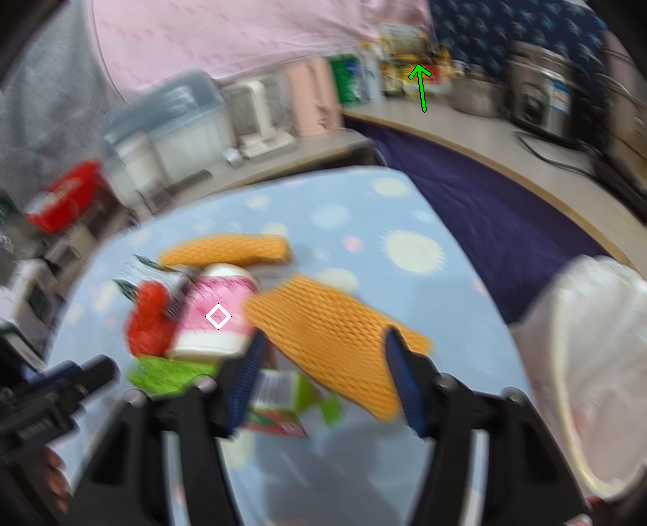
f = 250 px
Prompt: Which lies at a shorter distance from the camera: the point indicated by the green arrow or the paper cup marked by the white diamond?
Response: the paper cup marked by the white diamond

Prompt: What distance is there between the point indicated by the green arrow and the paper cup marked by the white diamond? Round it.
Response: 99 cm

